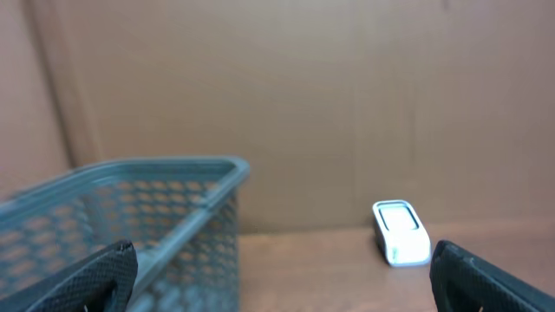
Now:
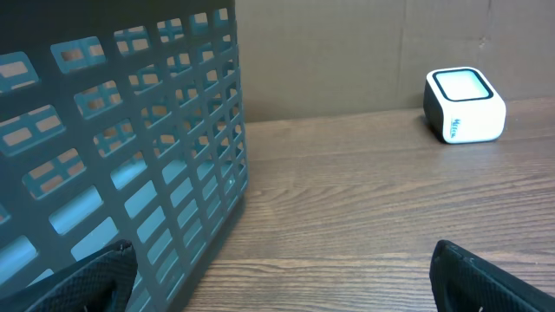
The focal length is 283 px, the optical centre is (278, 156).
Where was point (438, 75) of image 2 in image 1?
[380, 206]
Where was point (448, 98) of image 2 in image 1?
[388, 228]
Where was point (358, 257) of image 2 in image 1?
out of view
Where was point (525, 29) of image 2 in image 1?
[438, 173]
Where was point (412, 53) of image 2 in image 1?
[363, 186]
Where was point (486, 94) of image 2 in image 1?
[414, 225]
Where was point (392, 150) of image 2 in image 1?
[350, 270]
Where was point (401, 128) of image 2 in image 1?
[358, 247]
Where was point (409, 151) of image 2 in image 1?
[363, 271]
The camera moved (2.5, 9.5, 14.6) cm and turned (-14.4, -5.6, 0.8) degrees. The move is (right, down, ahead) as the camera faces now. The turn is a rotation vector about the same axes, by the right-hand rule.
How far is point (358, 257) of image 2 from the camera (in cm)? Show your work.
In image 1: out of view, so can't triangulate
Depth ≈ 29.2 cm
